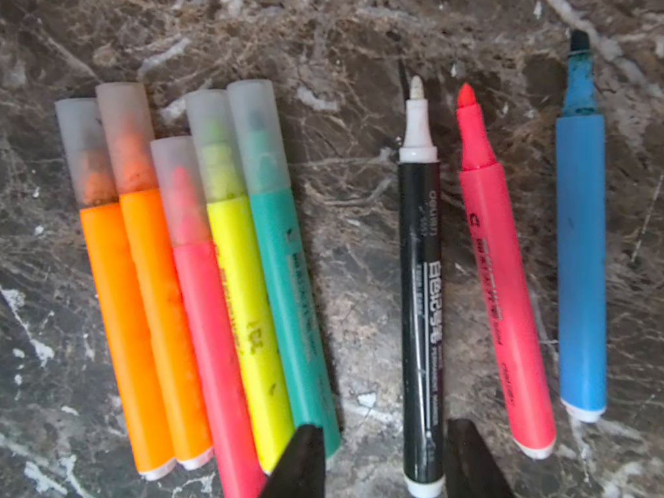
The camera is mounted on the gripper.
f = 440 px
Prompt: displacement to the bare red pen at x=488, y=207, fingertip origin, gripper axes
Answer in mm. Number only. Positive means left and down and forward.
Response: (-33, -20, 66)

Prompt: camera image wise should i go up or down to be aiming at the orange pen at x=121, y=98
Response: up

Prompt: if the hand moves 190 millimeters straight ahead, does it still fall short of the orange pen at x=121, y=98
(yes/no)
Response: No.

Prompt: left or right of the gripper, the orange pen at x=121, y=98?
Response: left

